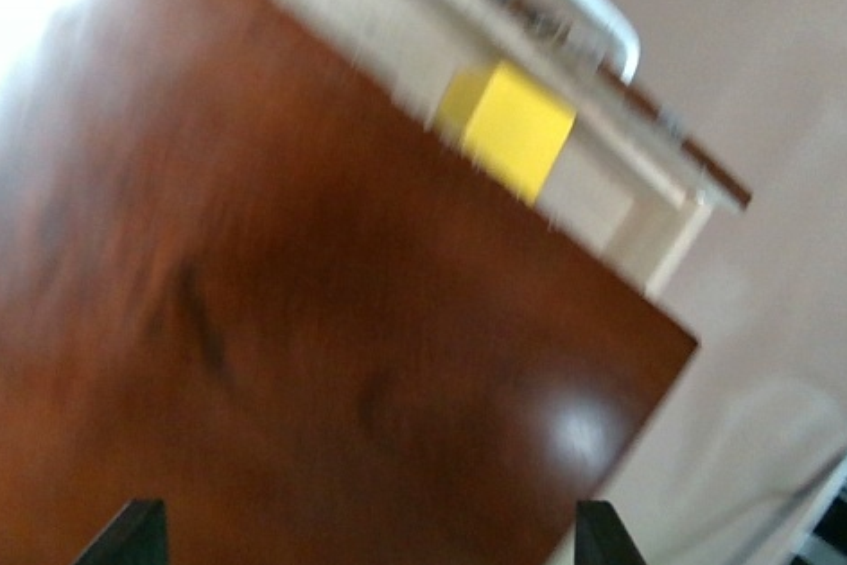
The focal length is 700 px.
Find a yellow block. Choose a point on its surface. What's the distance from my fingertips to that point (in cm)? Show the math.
Where the fingertips would meet: pixel (371, 518), depth ≈ 16.4 cm
Yellow block: pixel (506, 121), depth ≈ 33.6 cm
Forward = object depth − fingertip depth = 33.6 − 16.4 = 17.2 cm
Right of the fingertips ≈ 5.5 cm
Down from the fingertips ≈ -12.7 cm
Distance = √(forward² + right² + down²) = √(17.2² + 5.5² + (-12.7)²) = 22.1 cm
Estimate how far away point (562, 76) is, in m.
0.35
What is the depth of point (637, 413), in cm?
34.2
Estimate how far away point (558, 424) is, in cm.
32.7
